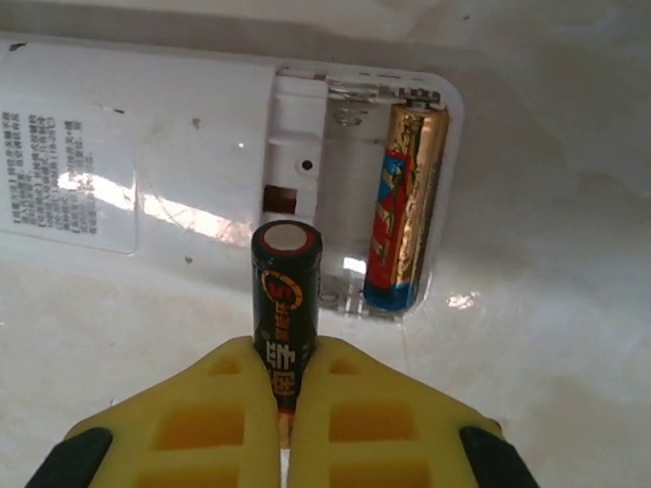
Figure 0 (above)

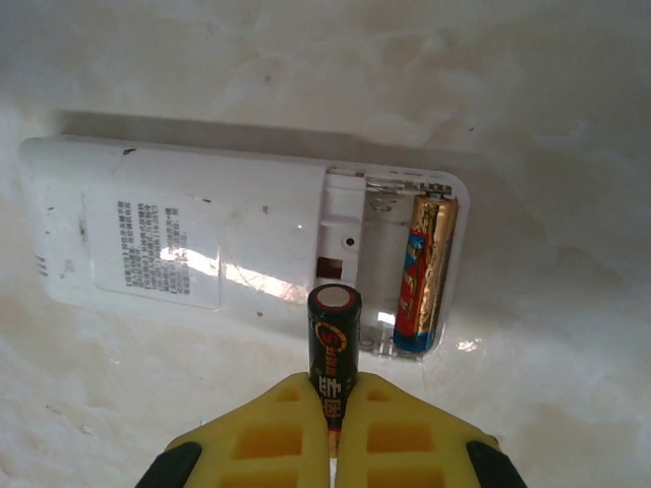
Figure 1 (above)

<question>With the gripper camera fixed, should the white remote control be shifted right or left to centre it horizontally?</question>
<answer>right</answer>
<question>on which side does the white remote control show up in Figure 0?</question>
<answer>left</answer>
